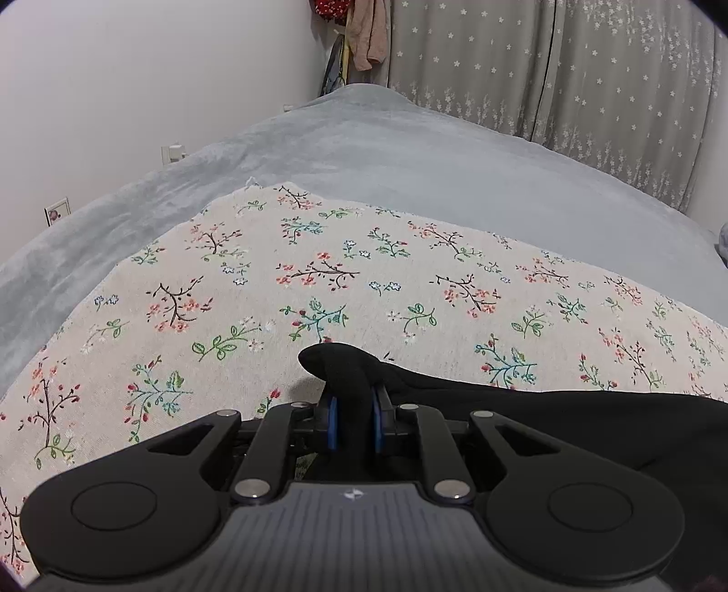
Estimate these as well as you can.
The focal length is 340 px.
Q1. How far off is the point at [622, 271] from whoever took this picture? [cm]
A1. Estimated at 31 centimeters.

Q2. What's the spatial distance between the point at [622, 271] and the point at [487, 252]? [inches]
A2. Approximately 8 inches.

